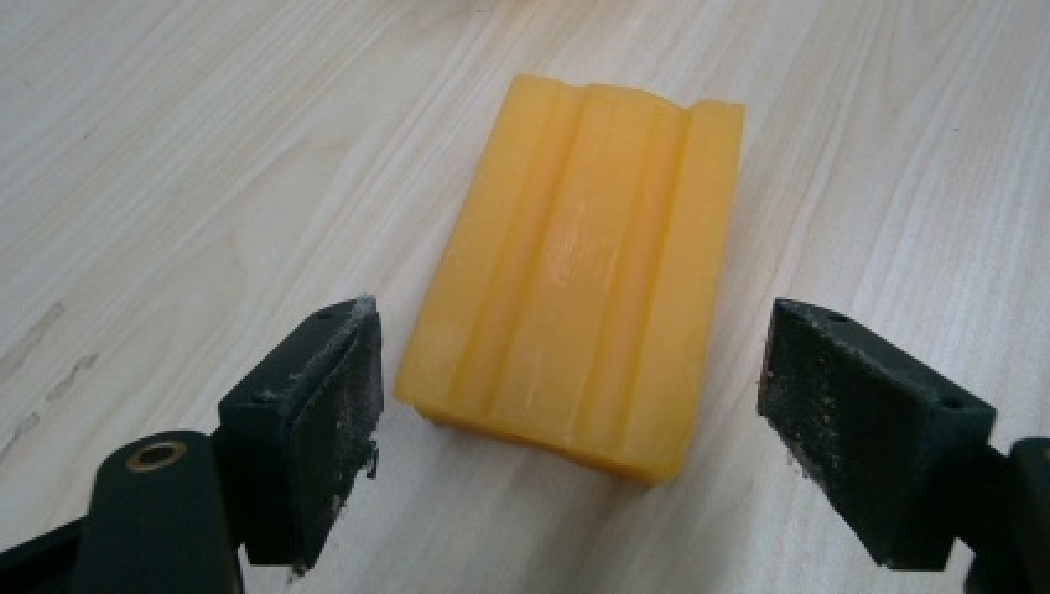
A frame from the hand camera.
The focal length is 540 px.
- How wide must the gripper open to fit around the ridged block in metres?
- roughly 0.070 m
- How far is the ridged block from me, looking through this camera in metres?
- roughly 0.138 m
